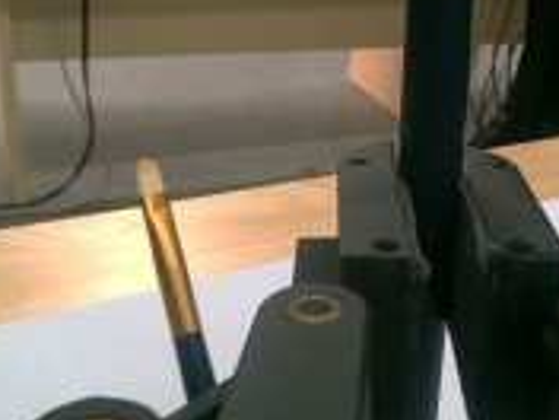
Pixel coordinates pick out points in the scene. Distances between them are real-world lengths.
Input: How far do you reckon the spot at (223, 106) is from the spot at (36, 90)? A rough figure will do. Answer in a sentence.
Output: The 3D distance between the spot at (223, 106) and the spot at (36, 90) comes to 2 ft.
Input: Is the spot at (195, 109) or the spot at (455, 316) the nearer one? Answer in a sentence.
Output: When the spot at (195, 109) and the spot at (455, 316) are compared by distance to the camera, the closer is the spot at (455, 316).
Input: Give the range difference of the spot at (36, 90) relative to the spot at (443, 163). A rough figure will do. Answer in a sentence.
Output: Relative to the camera, the spot at (36, 90) is deeper than the spot at (443, 163) by 7 ft.
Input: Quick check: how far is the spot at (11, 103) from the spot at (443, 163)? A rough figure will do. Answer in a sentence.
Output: Going straight from the spot at (11, 103) to the spot at (443, 163) covers 5 ft.
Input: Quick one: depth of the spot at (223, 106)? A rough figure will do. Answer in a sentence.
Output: The camera sees the spot at (223, 106) at a depth of 7 ft.
